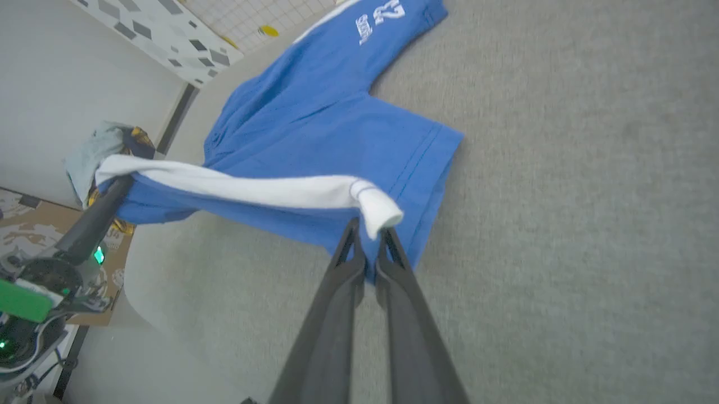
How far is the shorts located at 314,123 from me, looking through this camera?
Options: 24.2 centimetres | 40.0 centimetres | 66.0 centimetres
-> 24.2 centimetres
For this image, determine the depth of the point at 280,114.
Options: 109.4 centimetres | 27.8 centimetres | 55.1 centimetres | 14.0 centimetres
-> 27.8 centimetres
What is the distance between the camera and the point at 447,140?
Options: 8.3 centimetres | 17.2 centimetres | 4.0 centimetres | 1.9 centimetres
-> 17.2 centimetres
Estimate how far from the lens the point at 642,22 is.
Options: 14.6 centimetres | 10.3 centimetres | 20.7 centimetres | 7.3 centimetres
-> 14.6 centimetres
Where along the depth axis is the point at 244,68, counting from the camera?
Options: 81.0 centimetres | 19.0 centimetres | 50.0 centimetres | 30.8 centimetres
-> 50.0 centimetres
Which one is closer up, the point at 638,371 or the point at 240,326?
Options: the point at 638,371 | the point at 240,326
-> the point at 638,371
